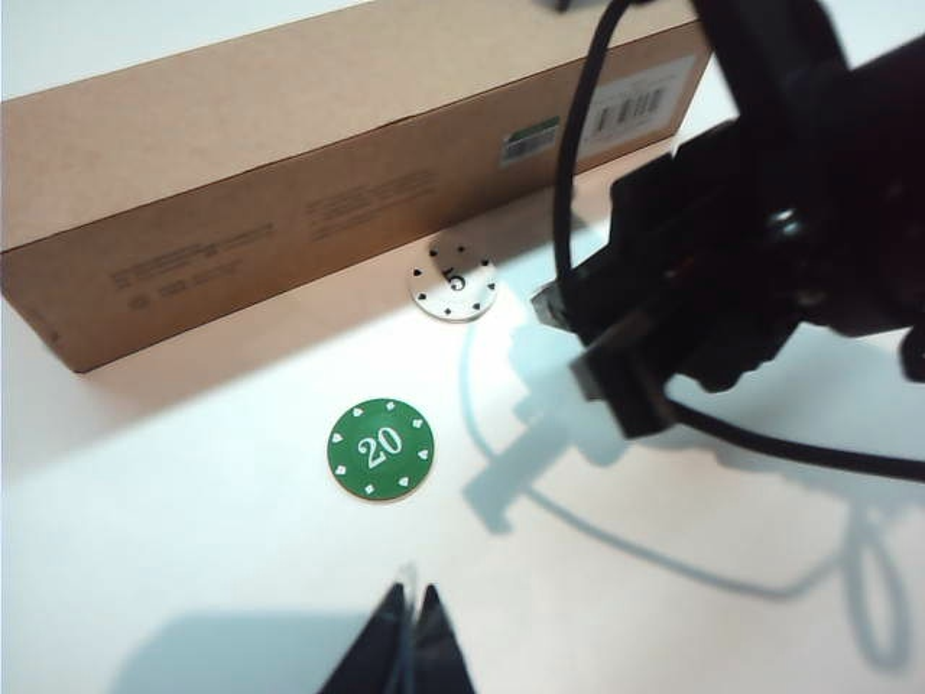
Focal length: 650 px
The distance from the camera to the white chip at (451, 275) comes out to 27.9 cm.
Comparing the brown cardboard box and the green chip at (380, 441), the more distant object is the green chip.
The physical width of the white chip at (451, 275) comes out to 3.8 cm.
